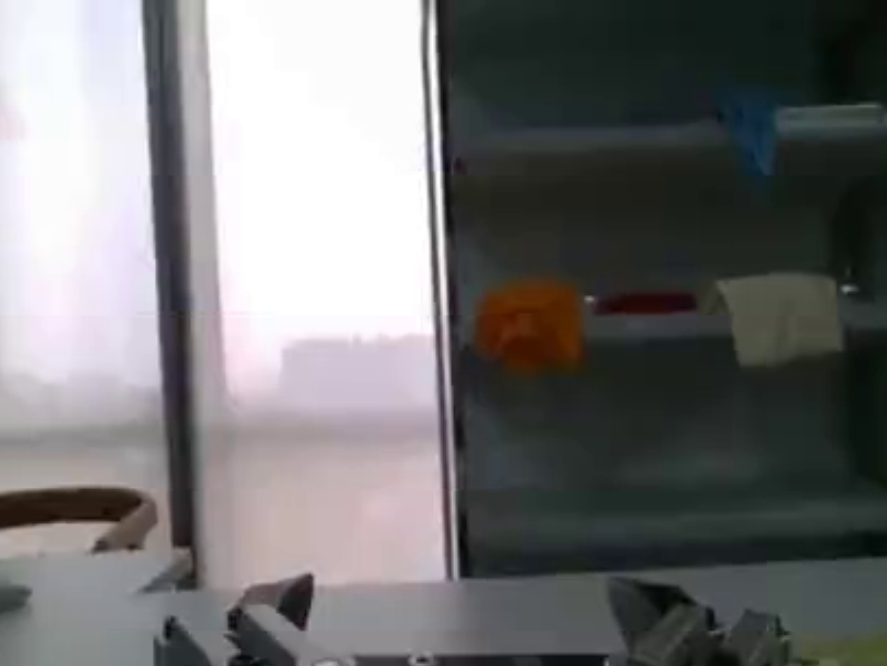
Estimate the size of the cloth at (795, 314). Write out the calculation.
Actual size ≈ 18.7 cm
Opposite edges: (733, 325), (837, 308)
Size in pixels = √((837 − 733)² + (325 − 308)²) = 105 px
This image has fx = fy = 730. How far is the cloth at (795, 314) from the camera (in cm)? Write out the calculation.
Distance = focal length × actual size / size in pixels = 730 × 18.7 / 105 = 130.0 cm
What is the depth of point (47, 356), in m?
1.89
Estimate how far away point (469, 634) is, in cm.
57.0
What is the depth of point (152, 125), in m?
1.85
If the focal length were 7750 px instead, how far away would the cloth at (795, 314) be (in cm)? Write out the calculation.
Distance = focal length × actual size / size in pixels = 7750 × 18.7 / 105 = 1380.2 cm
